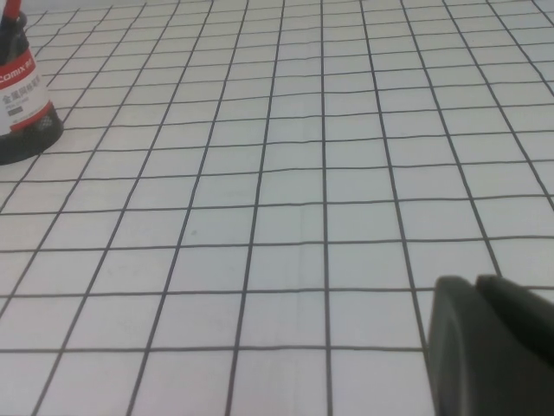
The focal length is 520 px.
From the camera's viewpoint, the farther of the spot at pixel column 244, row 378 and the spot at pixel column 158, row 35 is the spot at pixel column 158, row 35.
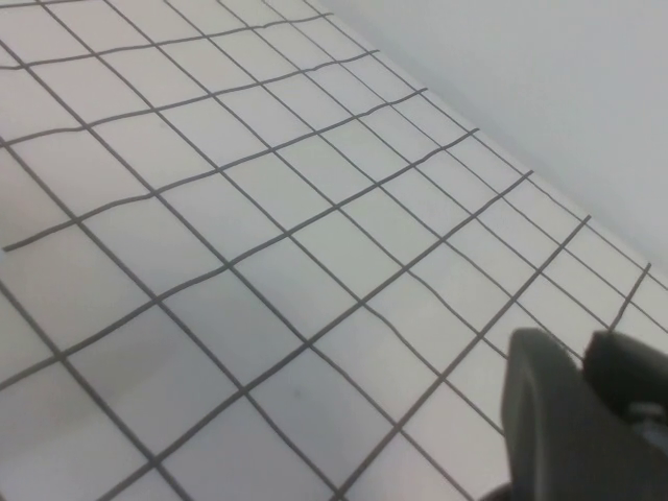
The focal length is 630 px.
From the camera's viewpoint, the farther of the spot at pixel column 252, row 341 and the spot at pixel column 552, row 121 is the spot at pixel column 552, row 121.
